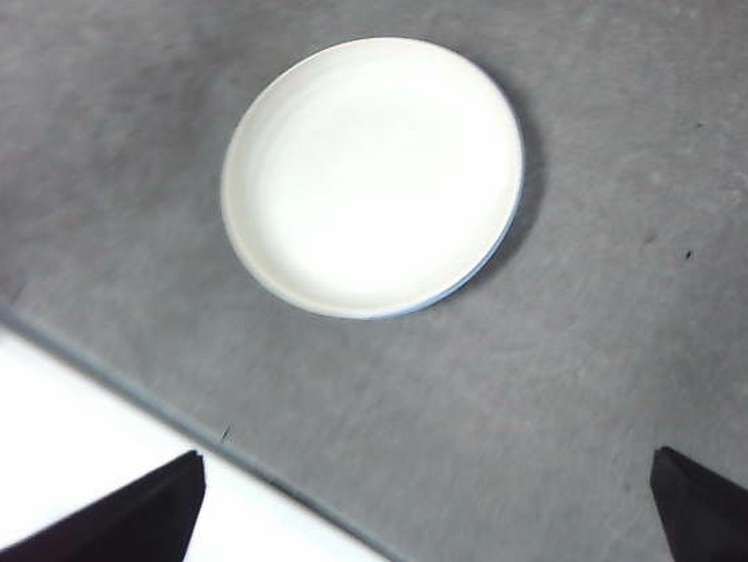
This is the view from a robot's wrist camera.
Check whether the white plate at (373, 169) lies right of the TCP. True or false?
False
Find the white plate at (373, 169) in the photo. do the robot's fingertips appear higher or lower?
The robot's fingertips are lower in the photo.
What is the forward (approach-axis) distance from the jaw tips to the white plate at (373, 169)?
That'd be 337 mm.
